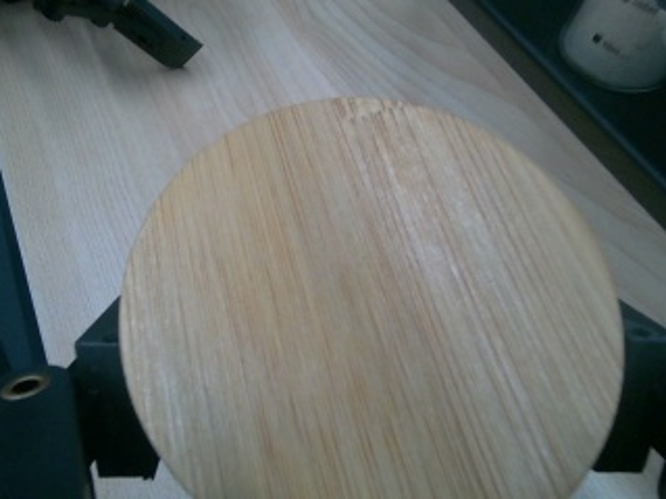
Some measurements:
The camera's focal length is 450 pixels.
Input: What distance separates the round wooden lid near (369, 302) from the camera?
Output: Roughly 5.5 cm.
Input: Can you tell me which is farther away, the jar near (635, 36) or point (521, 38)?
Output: Point (521, 38).
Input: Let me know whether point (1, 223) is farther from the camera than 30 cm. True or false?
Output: False.
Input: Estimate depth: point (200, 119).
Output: Roughly 23.4 cm.
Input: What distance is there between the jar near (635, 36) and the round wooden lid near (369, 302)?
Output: Roughly 23.1 cm.
